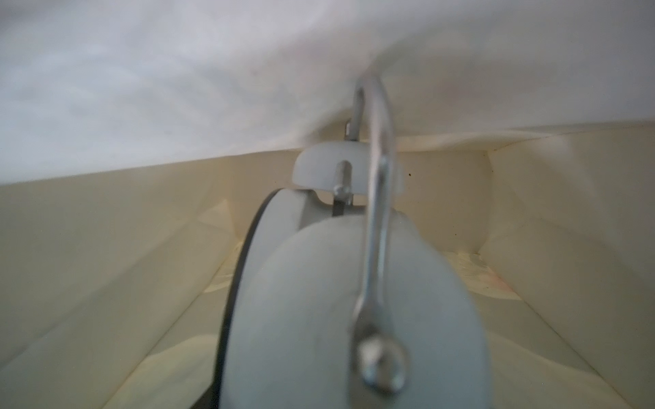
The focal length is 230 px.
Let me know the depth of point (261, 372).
5.4cm
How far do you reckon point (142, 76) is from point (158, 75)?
0.4cm
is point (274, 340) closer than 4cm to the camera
no
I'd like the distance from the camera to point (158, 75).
4.9cm
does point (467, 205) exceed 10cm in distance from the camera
yes
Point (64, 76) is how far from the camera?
4.8cm
